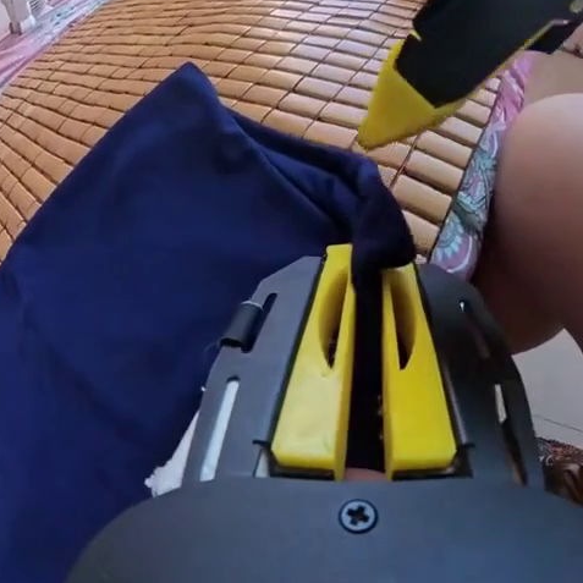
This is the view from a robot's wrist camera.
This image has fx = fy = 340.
(1) Depth to the spot at x=274, y=388, please.
Solution: Around 7.8 centimeters.
(2) Depth to the spot at x=133, y=477, please.
Solution: Around 18.1 centimeters.
(3) Depth to the spot at x=204, y=170, please.
Solution: Around 24.5 centimeters.
(4) Depth to the spot at x=303, y=419, please.
Solution: Around 7.2 centimeters.
(5) Depth to the spot at x=172, y=410, please.
Solution: Around 18.9 centimeters.
(6) Depth to the spot at x=465, y=235, please.
Solution: Around 20.3 centimeters.
(7) What's the camera depth reading for the spot at x=364, y=37?
Solution: Around 28.2 centimeters.
